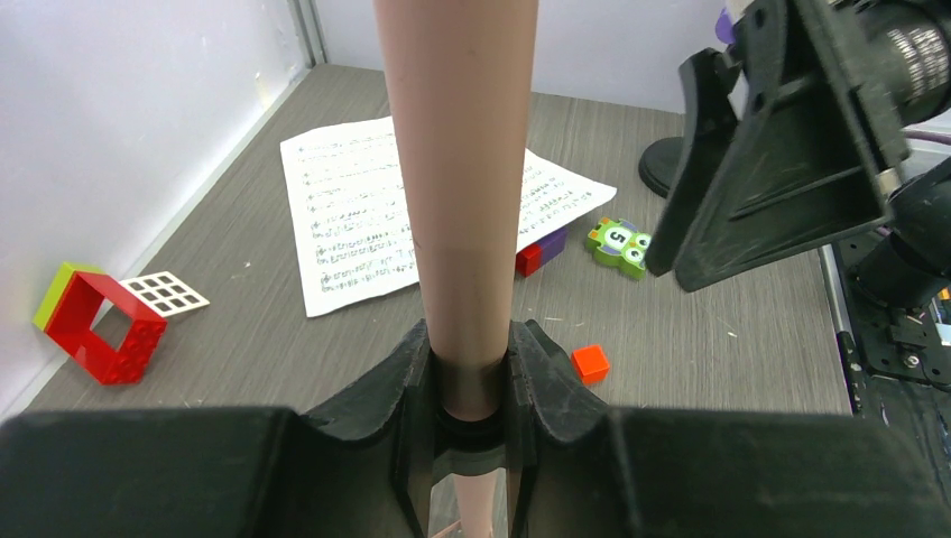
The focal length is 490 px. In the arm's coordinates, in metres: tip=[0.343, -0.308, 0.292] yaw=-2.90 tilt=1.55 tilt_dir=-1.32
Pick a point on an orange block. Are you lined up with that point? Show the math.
Orange block: at (592, 367)
Where the gripper would land if it went straight down: (487, 523)
Offset right in the picture ≈ 0.092 m
Offset up in the picture ≈ 0.117 m
Picture right, in the arm's axes = (cos(yaw), sin(yaw)) = (cos(-2.90), sin(-2.90)) = (-0.971, -0.239)
Picture up, in the arm's axes = (-sin(yaw), cos(yaw)) = (0.239, -0.971)
Move = offset right · picture right + offset up · picture up = 0.092 · (-0.971, -0.239) + 0.117 · (0.239, -0.971) = (-0.061, -0.136) m
New position = tip + move = (0.343, -0.308) + (-0.061, -0.136) = (0.282, -0.444) m
Length of the move = √((-0.061)² + (-0.136)²) = 0.149 m
Lined up (within 0.02 m)? 0.149 ≥ 0.02, so no
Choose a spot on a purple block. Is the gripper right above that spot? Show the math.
Purple block: at (553, 241)
Where the gripper would land if it went straight down: (487, 523)
Offset right in the picture ≈ 0.071 m
Offset up in the picture ≈ 0.254 m
Picture right, in the arm's axes = (cos(yaw), sin(yaw)) = (cos(-2.90), sin(-2.90)) = (-0.971, -0.239)
Picture up, in the arm's axes = (-sin(yaw), cos(yaw)) = (0.239, -0.971)
Move = offset right · picture right + offset up · picture up = 0.071 · (-0.971, -0.239) + 0.254 · (0.239, -0.971) = (-0.008, -0.264) m
New position = tip + move = (0.343, -0.308) + (-0.008, -0.264) = (0.335, -0.572) m
Length of the move = √((-0.008)² + (-0.264)²) = 0.264 m
Lined up (within 0.02 m)? 0.264 ≥ 0.02, so no
